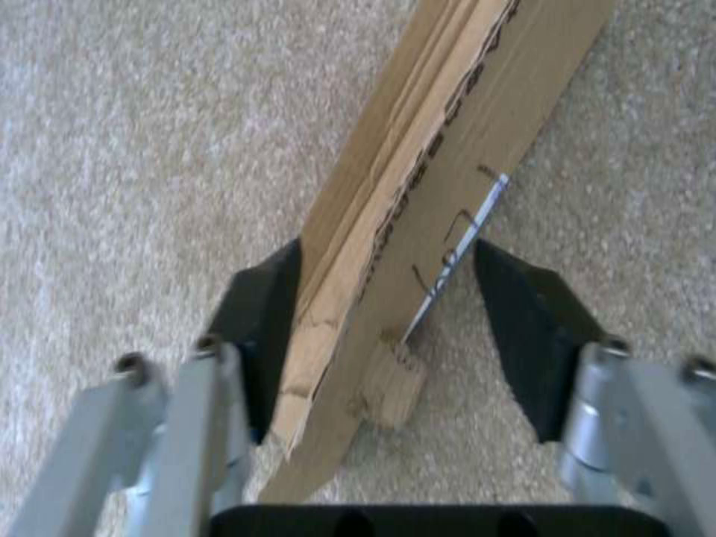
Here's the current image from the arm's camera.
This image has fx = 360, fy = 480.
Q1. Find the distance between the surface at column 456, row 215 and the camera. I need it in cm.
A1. 13.8 centimetres.

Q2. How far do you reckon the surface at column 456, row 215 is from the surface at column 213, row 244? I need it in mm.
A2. 139 millimetres.

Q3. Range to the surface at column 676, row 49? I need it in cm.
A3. 13.1 centimetres.

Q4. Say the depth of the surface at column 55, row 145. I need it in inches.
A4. 9.7 inches.

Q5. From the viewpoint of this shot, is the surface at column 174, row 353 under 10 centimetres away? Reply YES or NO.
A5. NO.

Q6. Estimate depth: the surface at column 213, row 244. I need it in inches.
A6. 8.1 inches.

